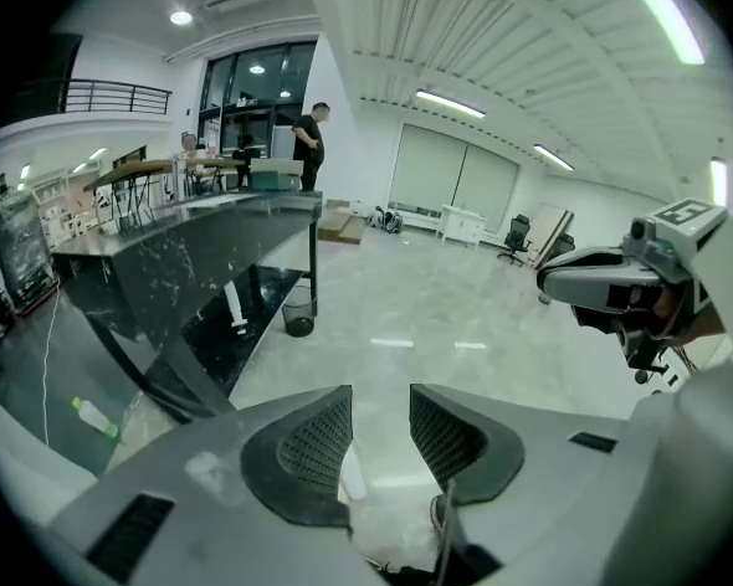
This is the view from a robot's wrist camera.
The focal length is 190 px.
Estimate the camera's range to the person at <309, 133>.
about 1.91 meters
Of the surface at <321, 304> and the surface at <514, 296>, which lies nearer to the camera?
the surface at <321, 304>
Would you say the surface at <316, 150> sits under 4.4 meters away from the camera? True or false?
true
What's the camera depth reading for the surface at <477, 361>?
about 1.15 meters
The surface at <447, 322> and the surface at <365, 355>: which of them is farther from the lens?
the surface at <447, 322>
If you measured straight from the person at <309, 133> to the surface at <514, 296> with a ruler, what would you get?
about 3.49 meters
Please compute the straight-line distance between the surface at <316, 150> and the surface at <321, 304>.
about 2.01 meters
